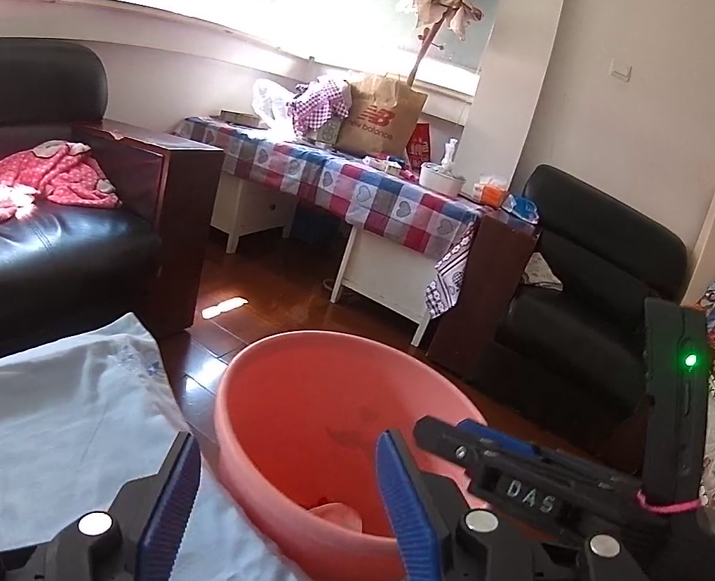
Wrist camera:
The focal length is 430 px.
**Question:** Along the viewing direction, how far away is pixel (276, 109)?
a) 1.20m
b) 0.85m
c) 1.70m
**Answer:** c) 1.70m

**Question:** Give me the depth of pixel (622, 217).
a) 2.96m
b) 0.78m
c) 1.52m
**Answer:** c) 1.52m

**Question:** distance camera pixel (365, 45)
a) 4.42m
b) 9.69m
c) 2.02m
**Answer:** c) 2.02m

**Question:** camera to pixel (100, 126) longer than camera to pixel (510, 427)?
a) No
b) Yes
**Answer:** a) No

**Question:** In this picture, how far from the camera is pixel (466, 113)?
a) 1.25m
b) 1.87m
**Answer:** b) 1.87m

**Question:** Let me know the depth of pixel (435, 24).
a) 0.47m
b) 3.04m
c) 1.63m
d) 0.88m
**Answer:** c) 1.63m

